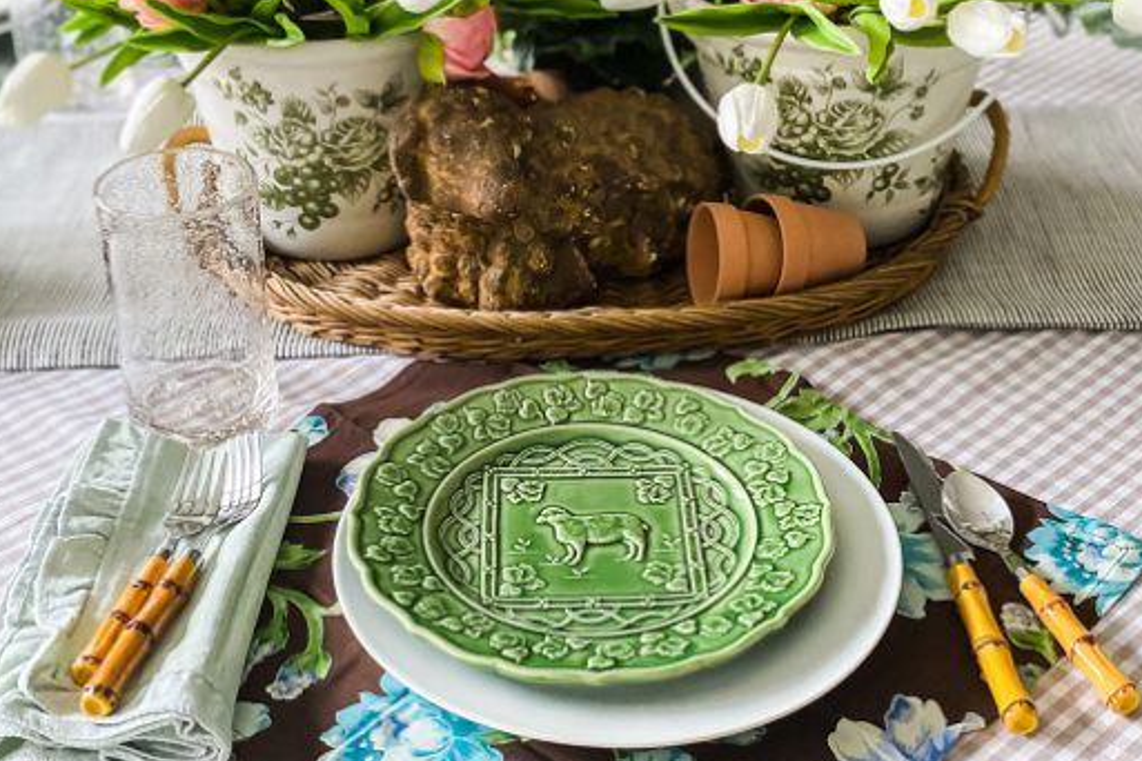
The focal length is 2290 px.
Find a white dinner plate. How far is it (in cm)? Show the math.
Pixel: (691, 695)
Edges: (415, 690), (900, 593)
Span in the image = sqrt((900 - 415)^2 + (690 - 593)^2) = 495 px
Real span ≈ 23.2 cm
Distance = focal length * real span / span in the image = 2290 * 23.2 / 495 = 107.3 cm
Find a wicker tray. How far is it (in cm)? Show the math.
Pixel: (619, 310)
Edges: (279, 317), (993, 196)
Span in the image = sqrt((993 - 279)^2 + (317 - 196)^2) = 724 px
Real span ≈ 42.1 cm
Distance = focal length * real span / span in the image = 2290 * 42.1 / 724 = 133.2 cm
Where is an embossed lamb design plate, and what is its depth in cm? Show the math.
Pixel: (591, 528)
Edges: (350, 528), (831, 532)
Span in the image = sqrt((831 - 350)^2 + (532 - 528)^2) = 481 px
Real span ≈ 24.2 cm
Distance = focal length * real span / span in the image = 2290 * 24.2 / 481 = 115.2 cm
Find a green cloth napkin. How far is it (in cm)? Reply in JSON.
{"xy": [92, 586], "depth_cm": 114.6}
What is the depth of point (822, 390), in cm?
130.7
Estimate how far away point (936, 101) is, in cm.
135.9
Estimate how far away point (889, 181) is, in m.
1.385
